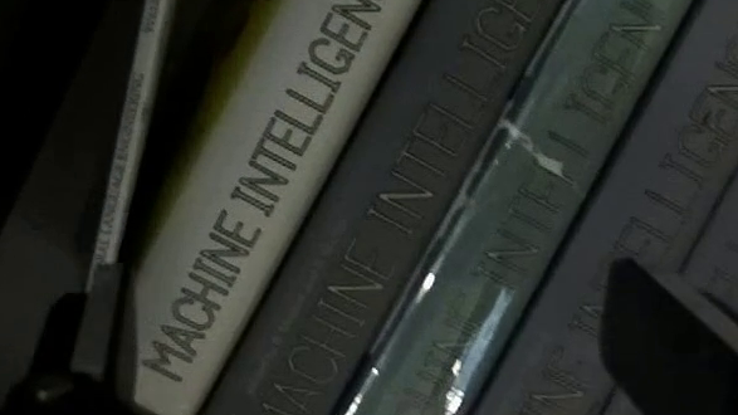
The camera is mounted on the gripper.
### what's the real distance the thicker white-spined volume seen at (341, 69) to the grey books seen at (669, 143)
A. 6 cm
B. 11 cm
B.

### What's the as-the-crow-flies distance from the surface at (244, 223) to the surface at (566, 174)?
A. 18 cm
B. 11 cm
B.

### i need the depth for the grey books seen at (669, 143)
A. 32 cm
B. 16 cm
A.

